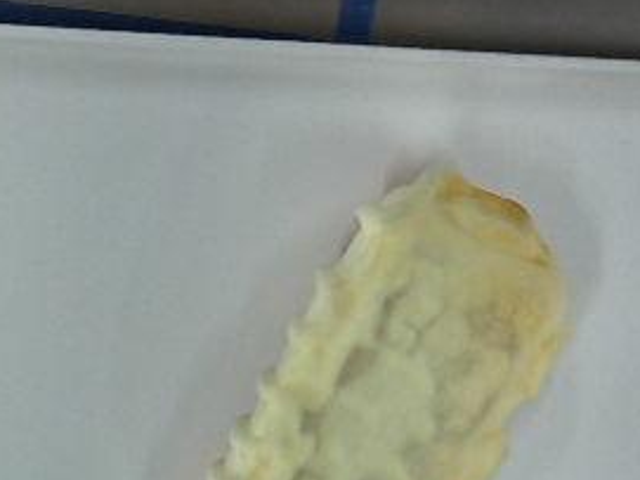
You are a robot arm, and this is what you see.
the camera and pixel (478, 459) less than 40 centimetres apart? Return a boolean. True
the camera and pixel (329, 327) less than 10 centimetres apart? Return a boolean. False
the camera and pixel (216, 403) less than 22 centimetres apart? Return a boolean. False
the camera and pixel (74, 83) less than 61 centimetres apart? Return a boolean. True
